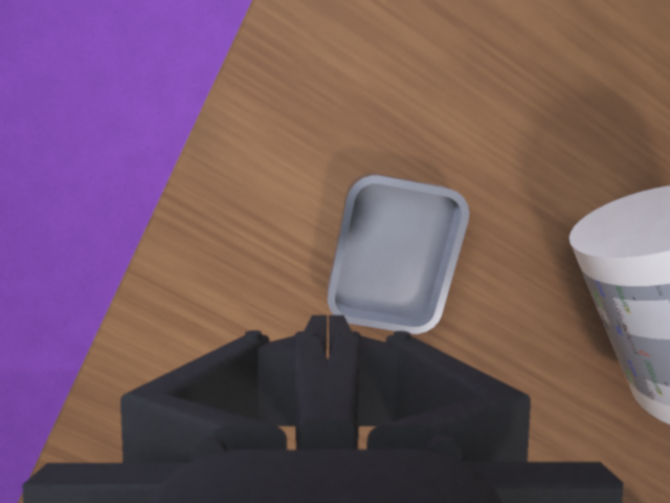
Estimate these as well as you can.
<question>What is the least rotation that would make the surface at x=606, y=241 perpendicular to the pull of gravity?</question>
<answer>approx. 90 degrees</answer>
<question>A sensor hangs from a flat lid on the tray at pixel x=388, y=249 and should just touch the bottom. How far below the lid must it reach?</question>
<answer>approx. 0.5 inches</answer>
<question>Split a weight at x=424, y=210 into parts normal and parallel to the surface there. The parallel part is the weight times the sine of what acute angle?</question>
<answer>approx. 0 degrees</answer>
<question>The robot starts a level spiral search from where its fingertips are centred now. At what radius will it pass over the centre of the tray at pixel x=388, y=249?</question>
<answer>approx. 1.5 inches</answer>
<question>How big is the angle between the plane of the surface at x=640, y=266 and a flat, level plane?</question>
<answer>approx. 46 degrees</answer>
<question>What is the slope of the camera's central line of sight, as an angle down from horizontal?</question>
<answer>approx. 74 degrees</answer>
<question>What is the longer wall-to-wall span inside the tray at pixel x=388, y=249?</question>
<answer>approx. 2.9 inches</answer>
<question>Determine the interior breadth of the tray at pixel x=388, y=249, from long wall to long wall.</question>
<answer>approx. 2.2 inches</answer>
